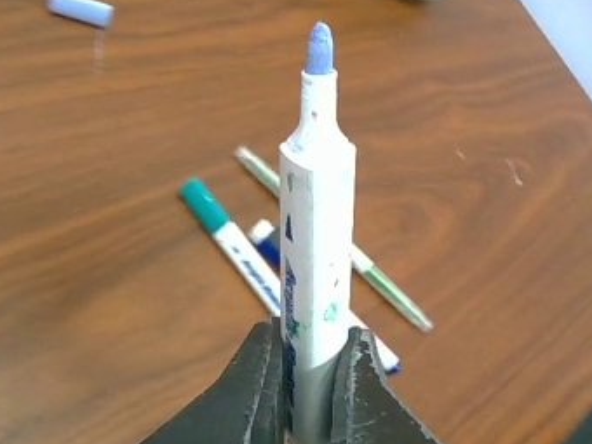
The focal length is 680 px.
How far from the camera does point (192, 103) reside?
39.8cm

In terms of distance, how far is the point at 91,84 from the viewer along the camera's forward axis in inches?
14.49

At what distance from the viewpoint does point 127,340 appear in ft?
1.007

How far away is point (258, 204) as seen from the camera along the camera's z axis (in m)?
0.386

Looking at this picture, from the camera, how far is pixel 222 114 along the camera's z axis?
1.335 ft

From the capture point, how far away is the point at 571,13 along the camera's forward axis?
2.478ft

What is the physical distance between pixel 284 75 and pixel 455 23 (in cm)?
24.6

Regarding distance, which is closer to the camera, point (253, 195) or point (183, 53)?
point (253, 195)

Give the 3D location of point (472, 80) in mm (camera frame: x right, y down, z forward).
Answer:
(156, -124, 587)

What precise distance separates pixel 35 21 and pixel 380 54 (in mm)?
259

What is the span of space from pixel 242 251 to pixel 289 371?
0.226 metres

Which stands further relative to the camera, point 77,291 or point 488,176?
point 488,176

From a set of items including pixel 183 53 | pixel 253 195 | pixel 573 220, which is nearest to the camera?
pixel 253 195

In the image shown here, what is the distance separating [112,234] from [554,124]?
0.462 metres

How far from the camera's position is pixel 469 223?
482 millimetres

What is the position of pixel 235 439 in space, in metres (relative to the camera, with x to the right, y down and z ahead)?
(-0.008, 0.028, 0.088)

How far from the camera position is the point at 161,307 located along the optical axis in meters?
0.323
